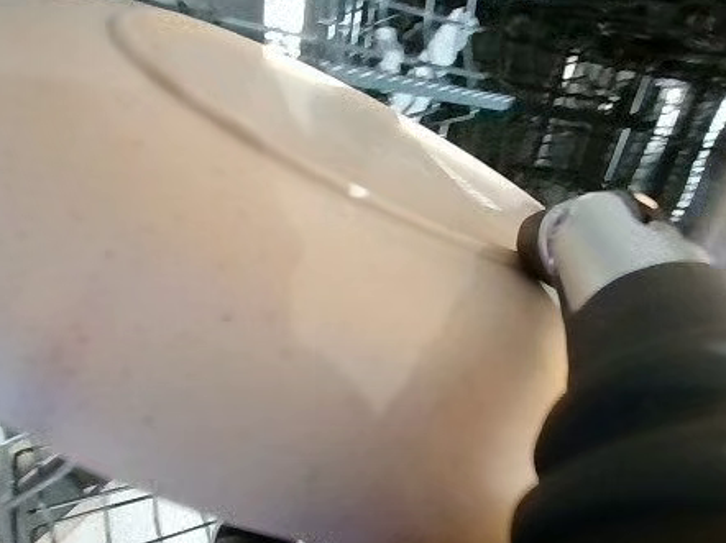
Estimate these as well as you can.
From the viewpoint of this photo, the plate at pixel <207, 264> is 8.1 cm away.
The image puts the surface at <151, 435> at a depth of 8.0 cm.
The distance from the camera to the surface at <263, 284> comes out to 8.2 cm.
